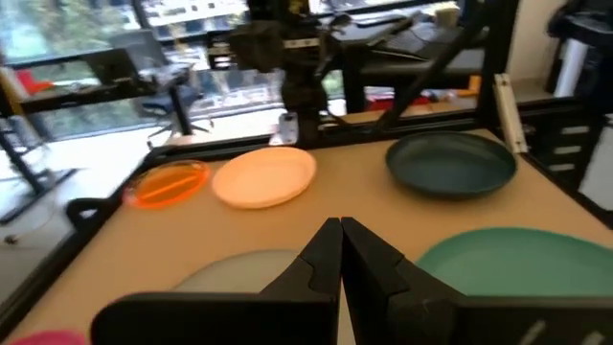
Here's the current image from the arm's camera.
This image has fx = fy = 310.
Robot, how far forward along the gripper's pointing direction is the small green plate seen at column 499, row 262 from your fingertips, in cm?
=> ~19.2 cm.
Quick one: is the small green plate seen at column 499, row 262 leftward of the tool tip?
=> Nope.
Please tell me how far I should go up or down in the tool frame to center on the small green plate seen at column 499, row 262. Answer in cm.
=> Down 15.0 cm.
